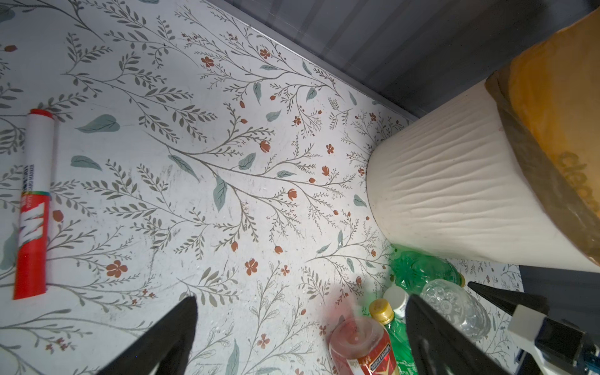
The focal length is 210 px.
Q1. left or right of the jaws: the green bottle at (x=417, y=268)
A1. right

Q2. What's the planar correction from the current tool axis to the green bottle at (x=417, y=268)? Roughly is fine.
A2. 19 cm to the right / 17 cm down

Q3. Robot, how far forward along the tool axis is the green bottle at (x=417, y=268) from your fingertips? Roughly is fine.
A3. 18 cm

